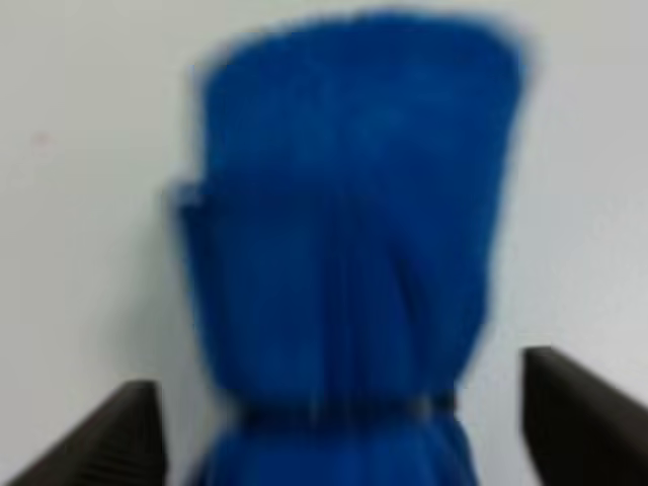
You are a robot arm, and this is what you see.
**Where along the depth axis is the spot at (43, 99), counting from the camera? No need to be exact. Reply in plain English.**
The depth is 20 centimetres.

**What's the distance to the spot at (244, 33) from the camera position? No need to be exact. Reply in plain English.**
Roughly 21 centimetres from the viewpoint.

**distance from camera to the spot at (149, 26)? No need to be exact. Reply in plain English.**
That's 21 centimetres.

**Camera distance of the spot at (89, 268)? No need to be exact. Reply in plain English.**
I'd estimate 18 centimetres.

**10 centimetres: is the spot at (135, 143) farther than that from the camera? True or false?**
true

